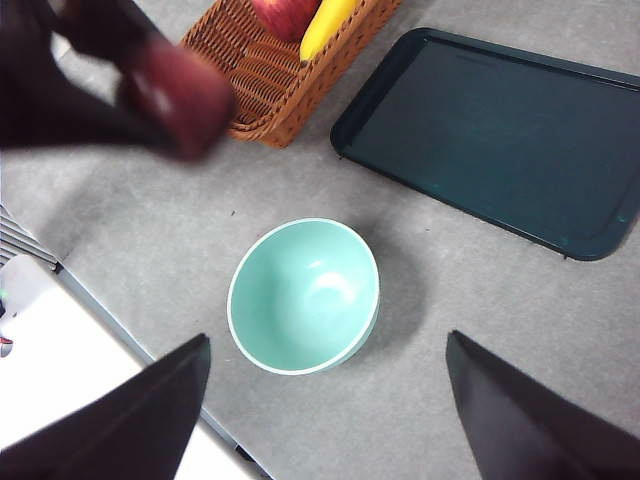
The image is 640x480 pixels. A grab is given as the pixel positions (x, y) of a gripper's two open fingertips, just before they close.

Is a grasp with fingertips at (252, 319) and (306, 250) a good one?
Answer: No

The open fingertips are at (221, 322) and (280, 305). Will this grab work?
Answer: Yes

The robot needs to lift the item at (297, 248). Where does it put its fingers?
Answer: [[249, 370], [310, 294]]

